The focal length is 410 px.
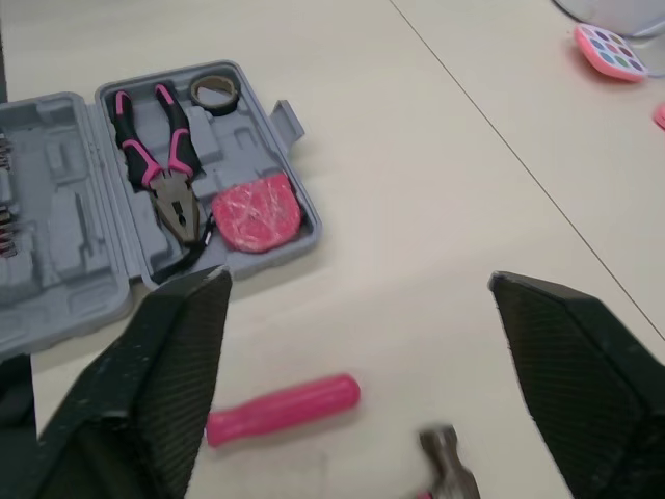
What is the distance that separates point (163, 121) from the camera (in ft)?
1.076

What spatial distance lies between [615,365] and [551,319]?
16 mm

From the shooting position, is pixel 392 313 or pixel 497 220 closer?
pixel 392 313

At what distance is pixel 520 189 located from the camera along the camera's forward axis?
340mm

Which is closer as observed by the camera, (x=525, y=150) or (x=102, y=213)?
(x=102, y=213)

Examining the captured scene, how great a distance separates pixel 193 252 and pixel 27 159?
0.152 meters

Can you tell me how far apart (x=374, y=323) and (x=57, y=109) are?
0.298 meters

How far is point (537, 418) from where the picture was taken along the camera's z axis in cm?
8.3

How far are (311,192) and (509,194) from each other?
0.540 feet

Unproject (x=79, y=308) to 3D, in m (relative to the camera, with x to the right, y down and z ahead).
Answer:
(-0.153, 0.035, 0.241)

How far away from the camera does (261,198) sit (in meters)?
0.283

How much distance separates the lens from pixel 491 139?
0.366m

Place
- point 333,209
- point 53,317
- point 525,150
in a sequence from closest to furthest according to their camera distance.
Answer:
point 53,317 < point 333,209 < point 525,150

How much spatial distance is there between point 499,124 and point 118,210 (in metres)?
0.330

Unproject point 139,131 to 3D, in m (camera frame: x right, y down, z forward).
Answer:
(-0.156, -0.094, 0.321)

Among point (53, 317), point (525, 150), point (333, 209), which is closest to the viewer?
point (53, 317)

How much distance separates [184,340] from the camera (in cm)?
7.0

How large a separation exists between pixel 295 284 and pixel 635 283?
25.7cm

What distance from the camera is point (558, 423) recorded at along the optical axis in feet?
0.245

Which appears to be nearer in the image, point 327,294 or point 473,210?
point 327,294

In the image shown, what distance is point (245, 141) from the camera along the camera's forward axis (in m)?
0.322

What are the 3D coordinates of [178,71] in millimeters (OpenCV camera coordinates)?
(-135, -154, 346)

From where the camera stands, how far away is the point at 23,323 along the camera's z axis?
0.232 m
